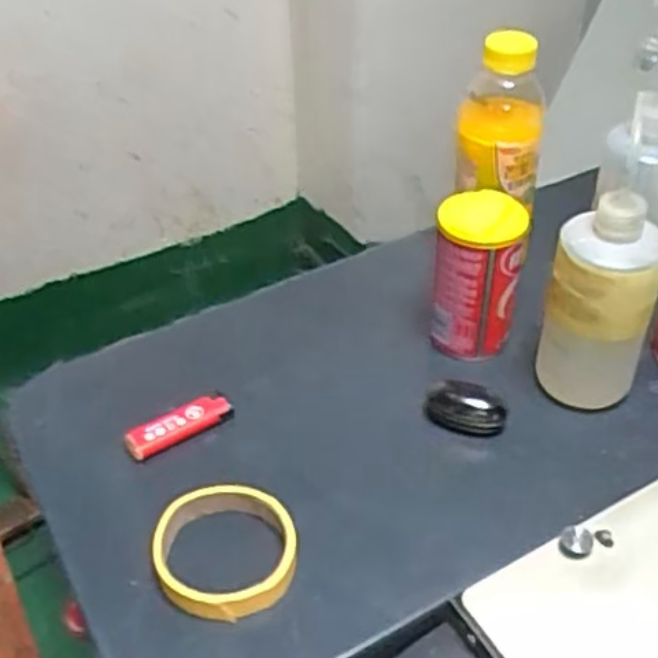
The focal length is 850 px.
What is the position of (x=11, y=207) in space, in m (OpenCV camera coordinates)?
(-0.626, -0.239, 1.690)

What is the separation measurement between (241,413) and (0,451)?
1190mm

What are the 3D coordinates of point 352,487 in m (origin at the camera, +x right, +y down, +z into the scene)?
(0.017, 0.111, 0.598)

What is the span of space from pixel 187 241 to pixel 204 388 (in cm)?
126.8

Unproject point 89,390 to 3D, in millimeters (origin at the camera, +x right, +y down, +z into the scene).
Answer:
(-189, 48, 677)

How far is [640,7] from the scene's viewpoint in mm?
926

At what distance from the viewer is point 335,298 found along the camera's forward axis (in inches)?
29.16

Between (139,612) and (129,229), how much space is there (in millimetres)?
1393

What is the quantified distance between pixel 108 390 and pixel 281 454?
0.154 m

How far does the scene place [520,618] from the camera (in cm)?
49.9

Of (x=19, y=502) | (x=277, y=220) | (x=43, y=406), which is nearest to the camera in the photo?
(x=43, y=406)

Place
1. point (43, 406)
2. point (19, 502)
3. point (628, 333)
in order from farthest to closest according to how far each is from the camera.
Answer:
point (19, 502) → point (43, 406) → point (628, 333)

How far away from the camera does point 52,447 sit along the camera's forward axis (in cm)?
62.8

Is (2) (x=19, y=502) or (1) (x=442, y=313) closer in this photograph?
(1) (x=442, y=313)

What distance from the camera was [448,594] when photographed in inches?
20.68

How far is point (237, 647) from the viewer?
51.7cm

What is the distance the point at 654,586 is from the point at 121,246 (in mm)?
1513

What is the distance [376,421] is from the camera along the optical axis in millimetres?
638

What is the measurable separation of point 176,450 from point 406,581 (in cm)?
19.9

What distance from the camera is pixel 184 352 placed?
2.282 ft

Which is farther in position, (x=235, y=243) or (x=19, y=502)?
(x=235, y=243)

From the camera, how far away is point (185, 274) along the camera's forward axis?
1.918 m

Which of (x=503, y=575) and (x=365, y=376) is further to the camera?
(x=365, y=376)
